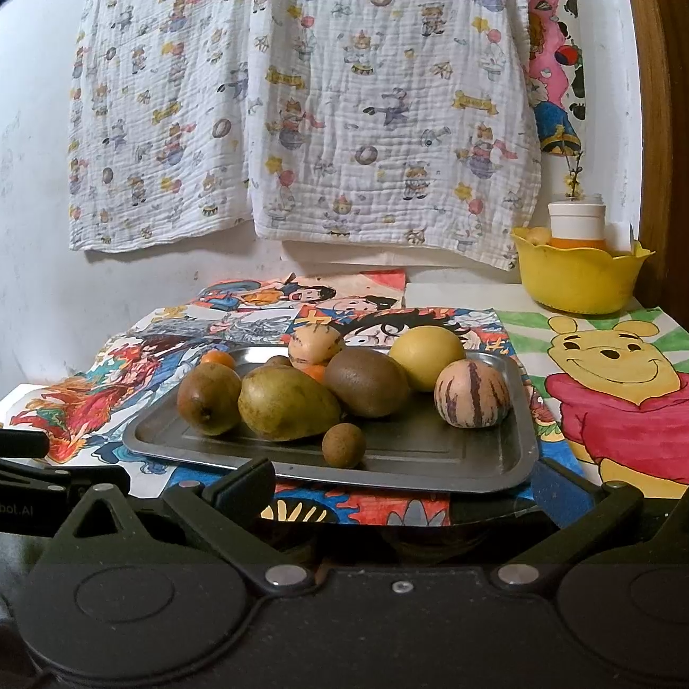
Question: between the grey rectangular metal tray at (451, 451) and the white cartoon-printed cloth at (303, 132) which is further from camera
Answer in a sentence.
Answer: Of the grey rectangular metal tray at (451, 451) and the white cartoon-printed cloth at (303, 132), the one farther from the camera is the white cartoon-printed cloth.

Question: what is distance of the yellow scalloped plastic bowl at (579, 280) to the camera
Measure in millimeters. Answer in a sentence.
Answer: From the viewpoint of this photo, the yellow scalloped plastic bowl at (579, 280) is 459 millimeters away.

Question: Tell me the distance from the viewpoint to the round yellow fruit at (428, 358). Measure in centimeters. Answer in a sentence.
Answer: The round yellow fruit at (428, 358) lies at roughly 30.7 centimeters from the camera.

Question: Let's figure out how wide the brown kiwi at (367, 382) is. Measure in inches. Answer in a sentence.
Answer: The width across the brown kiwi at (367, 382) works out to 2.4 inches.

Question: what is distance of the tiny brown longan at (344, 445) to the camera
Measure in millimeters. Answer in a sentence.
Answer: The tiny brown longan at (344, 445) appears at a camera distance of 232 millimeters.

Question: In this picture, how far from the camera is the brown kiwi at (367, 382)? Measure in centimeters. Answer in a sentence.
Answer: The brown kiwi at (367, 382) appears at a camera distance of 27.8 centimeters.

